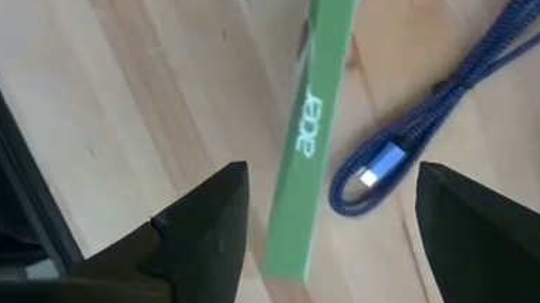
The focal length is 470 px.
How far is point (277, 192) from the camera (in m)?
0.15
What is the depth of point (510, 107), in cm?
21.5
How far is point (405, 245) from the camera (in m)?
0.24
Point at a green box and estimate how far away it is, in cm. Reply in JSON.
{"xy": [317, 103], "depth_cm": 13.9}
